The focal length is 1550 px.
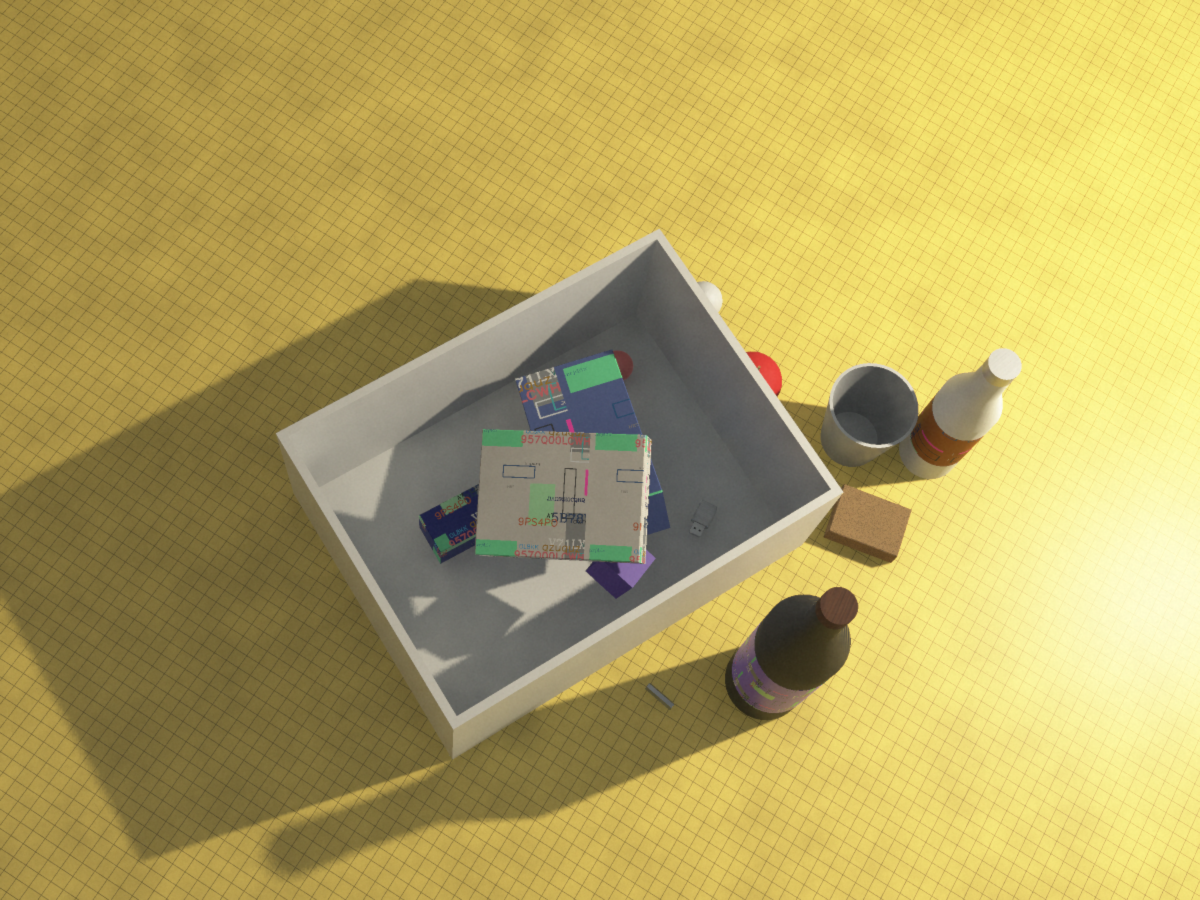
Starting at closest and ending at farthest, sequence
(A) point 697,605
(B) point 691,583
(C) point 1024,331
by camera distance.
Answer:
(B) point 691,583 < (A) point 697,605 < (C) point 1024,331

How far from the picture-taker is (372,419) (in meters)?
1.420

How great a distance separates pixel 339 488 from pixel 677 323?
0.365 m

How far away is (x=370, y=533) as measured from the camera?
58.59 inches

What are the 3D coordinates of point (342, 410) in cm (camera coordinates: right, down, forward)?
(-22.6, -3.5, 135.8)

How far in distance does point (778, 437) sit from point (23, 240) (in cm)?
78.4

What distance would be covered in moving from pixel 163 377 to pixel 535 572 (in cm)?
41.6

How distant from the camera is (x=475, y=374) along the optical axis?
147.4 centimetres

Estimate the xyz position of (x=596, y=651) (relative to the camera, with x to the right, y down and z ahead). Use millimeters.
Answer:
(-3, 176, 1350)

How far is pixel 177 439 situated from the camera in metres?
1.504

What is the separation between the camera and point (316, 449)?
1405mm

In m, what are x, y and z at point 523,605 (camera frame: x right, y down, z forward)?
(-0.073, 0.149, 1.479)

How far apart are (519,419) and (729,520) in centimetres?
23.1

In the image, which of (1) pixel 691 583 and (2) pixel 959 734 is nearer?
(1) pixel 691 583

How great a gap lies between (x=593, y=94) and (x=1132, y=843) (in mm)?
939

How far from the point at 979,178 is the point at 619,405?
1.758 feet

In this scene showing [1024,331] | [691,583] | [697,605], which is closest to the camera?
[691,583]

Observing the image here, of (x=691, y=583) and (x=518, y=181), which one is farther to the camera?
(x=518, y=181)

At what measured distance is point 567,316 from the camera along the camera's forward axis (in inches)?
58.26

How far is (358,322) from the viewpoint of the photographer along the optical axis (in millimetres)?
1563

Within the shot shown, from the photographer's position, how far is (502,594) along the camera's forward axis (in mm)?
1480

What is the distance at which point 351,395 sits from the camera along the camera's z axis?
1.356 meters
